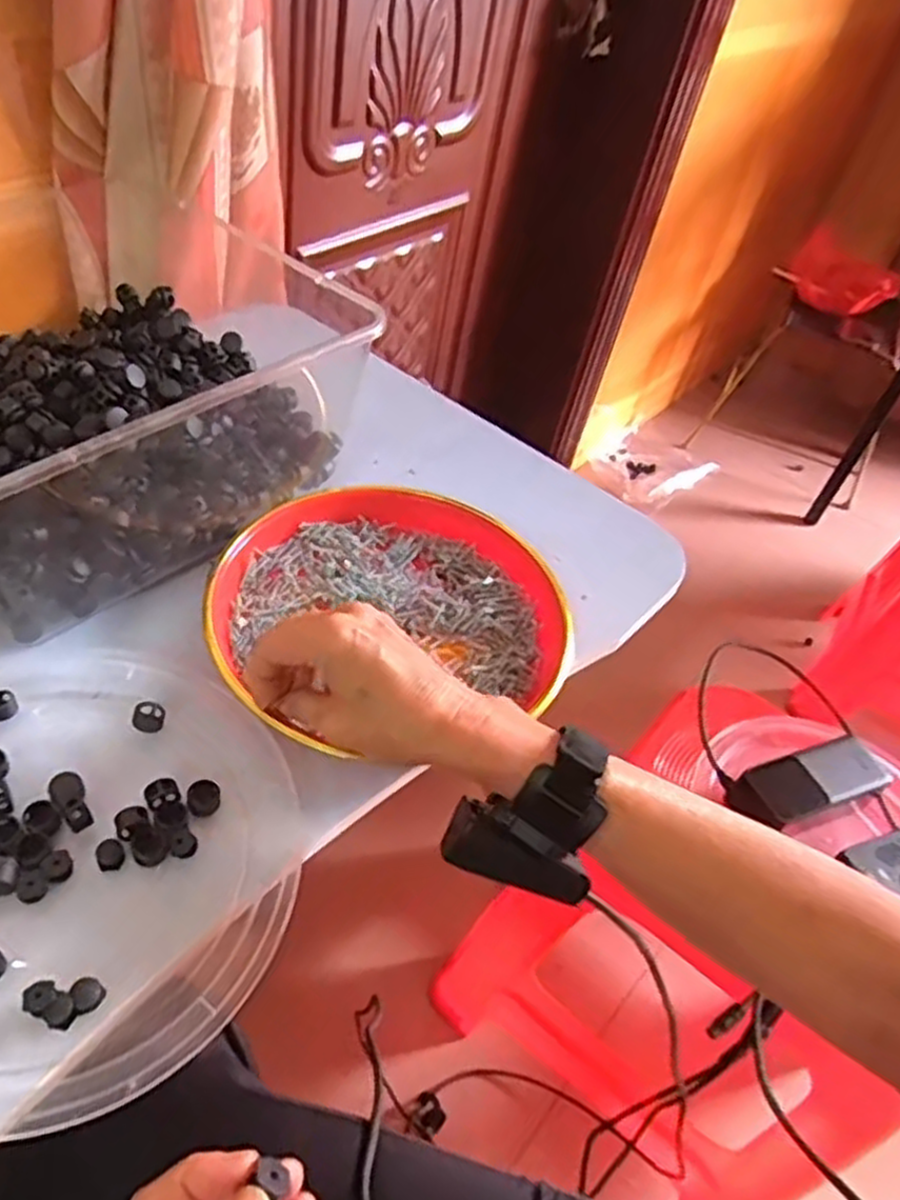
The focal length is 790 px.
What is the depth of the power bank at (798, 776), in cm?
69.3
